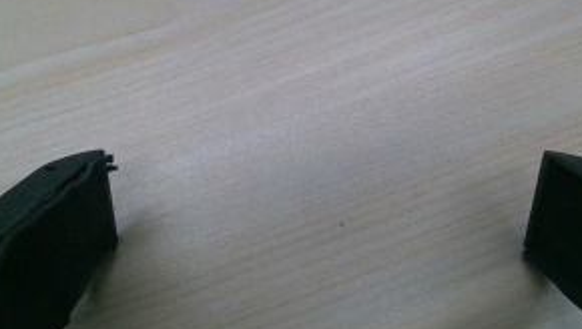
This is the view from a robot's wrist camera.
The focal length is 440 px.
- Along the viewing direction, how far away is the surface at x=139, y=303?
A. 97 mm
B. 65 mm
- A. 97 mm
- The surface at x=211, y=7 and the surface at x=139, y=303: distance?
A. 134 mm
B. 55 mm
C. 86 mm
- C. 86 mm
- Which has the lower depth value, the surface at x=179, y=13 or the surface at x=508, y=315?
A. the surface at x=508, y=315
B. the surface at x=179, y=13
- A. the surface at x=508, y=315
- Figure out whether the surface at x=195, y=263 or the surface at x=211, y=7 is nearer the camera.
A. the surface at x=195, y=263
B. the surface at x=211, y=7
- A. the surface at x=195, y=263
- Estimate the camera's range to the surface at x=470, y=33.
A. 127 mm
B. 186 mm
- A. 127 mm
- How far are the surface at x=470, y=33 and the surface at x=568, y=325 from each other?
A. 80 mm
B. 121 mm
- A. 80 mm
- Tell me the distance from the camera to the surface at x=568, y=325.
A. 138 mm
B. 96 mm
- B. 96 mm
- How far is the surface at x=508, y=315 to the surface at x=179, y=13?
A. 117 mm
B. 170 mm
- A. 117 mm
